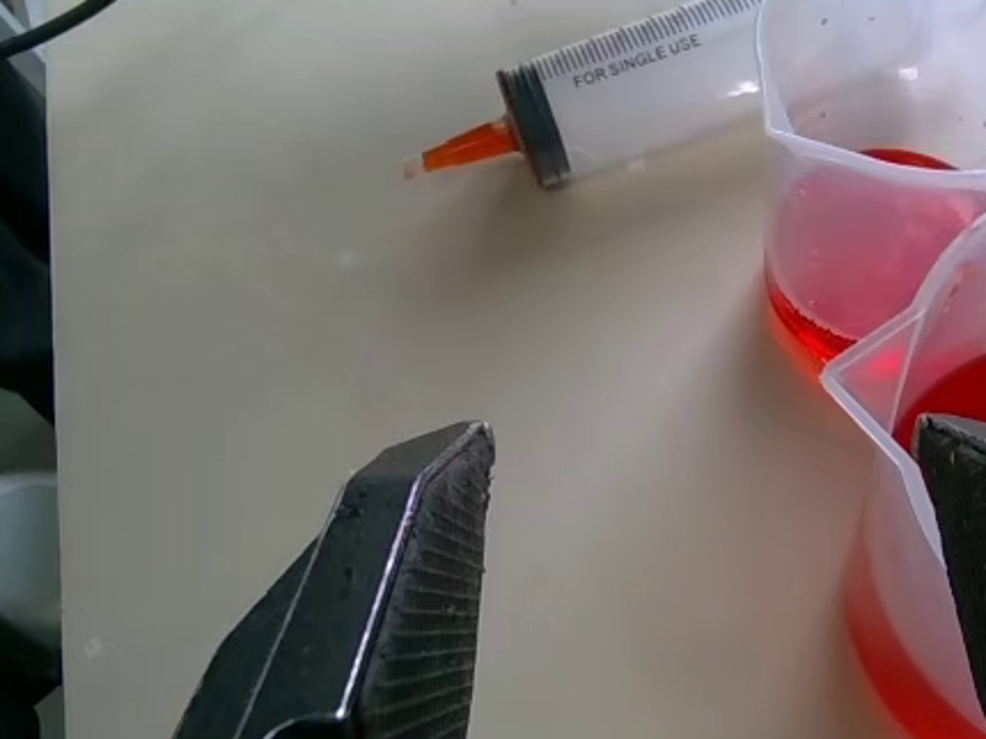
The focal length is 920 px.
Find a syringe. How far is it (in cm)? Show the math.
Position in the image: (629, 92)
Edge pixels: (577, 45), (618, 164)
Size in pixels = √((618 − 577)² + (164 − 45)²) = 126 px
Physical size ≈ 3.8 cm
Depth = focal length × physical size ÷ size in pixels = 920 × 3.8 ÷ 126 = 27.7 cm
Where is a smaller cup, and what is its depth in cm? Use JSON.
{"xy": [909, 134], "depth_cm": 27.1}
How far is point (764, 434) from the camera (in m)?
0.248
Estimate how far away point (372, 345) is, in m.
0.271
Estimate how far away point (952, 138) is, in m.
0.267
